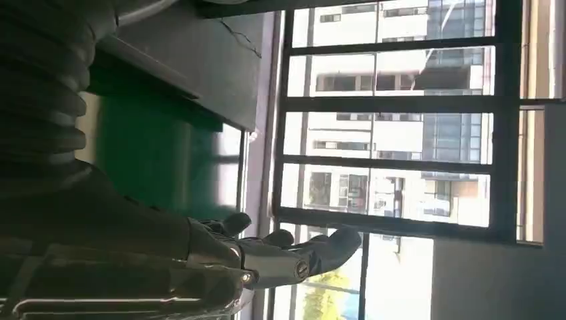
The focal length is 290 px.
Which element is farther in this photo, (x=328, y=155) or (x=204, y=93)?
(x=328, y=155)

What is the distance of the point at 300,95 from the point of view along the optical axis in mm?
2598

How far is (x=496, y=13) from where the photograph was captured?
2.104 meters

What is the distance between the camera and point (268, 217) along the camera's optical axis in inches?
99.00

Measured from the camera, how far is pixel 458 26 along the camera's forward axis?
218.8 cm

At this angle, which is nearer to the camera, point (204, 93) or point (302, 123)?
point (204, 93)

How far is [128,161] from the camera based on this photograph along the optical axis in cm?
46.0

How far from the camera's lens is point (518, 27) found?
6.719 ft

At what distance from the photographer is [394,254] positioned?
2217mm

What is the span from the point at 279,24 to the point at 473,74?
1.663 metres

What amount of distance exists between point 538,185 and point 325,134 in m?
1.523

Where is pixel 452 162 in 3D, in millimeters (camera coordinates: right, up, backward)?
(1273, -1, -2155)

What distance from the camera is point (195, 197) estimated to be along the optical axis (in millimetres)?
652

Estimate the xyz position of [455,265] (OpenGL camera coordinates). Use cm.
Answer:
(122.4, -73.8, -203.5)

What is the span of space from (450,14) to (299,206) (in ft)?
6.387

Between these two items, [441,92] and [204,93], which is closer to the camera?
[204,93]

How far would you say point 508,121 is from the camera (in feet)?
6.705

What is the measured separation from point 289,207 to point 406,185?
38.71 inches

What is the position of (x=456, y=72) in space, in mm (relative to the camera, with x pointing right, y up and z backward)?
(1313, 684, -2176)

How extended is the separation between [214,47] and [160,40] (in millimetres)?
181

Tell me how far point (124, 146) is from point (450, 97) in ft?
7.712
